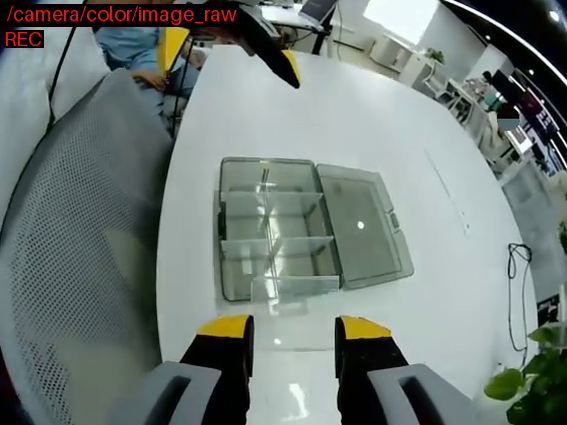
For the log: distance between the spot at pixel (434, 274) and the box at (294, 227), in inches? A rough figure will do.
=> roughly 10 inches
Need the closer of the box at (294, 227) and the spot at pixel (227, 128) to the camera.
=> The box at (294, 227) is nearer.
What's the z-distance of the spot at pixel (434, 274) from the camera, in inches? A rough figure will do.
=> It's about 11 inches away.
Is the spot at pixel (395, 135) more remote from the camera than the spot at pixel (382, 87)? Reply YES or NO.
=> NO
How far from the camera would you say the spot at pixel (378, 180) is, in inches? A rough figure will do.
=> It's 12 inches away.
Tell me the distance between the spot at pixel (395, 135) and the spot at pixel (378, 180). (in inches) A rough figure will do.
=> Approximately 10 inches.
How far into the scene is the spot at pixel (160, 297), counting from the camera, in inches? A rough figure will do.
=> About 8 inches from the camera.
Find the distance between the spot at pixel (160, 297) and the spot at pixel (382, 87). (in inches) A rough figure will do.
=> Best guess: 34 inches.
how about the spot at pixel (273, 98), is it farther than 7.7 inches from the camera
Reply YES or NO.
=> YES
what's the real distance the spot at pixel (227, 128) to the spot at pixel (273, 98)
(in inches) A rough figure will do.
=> Best guess: 6 inches.
